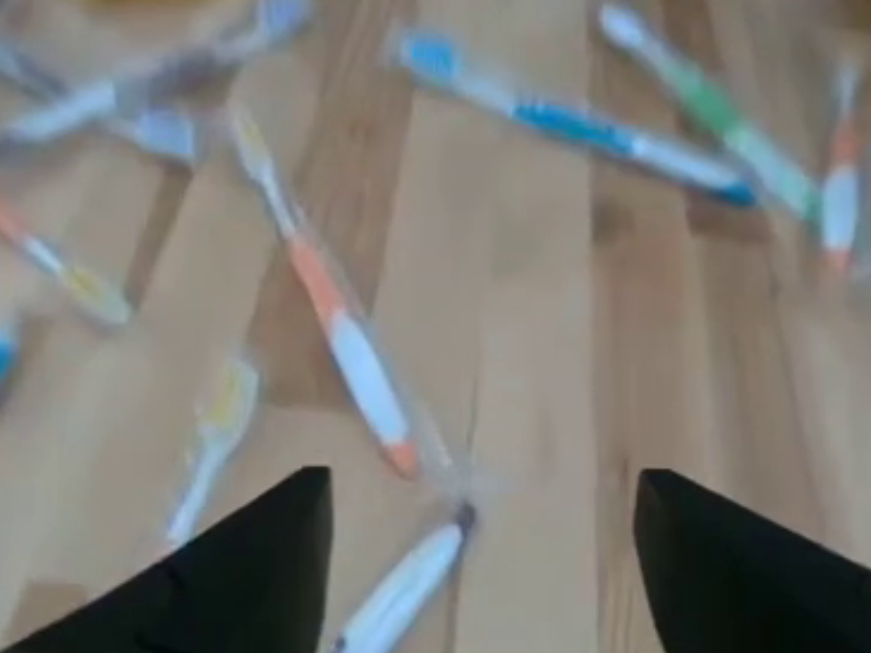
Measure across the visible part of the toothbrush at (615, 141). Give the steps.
Real size ≈ 19.3 cm
Edges: (397, 43), (753, 203)
Size in the image = √((753 − 397)² + (203 − 43)²) = 390 px
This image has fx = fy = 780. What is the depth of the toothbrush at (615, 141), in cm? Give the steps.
Distance = focal length × real size ÷ size in the image = 780 × 19.3 ÷ 390 = 38.6 cm
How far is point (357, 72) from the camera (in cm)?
39.7
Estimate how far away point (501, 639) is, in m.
0.237
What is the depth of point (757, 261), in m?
0.336
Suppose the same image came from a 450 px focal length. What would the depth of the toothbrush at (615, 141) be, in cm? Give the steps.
Distance = focal length × real size ÷ size in the image = 450 × 19.3 ÷ 390 = 22.3 cm
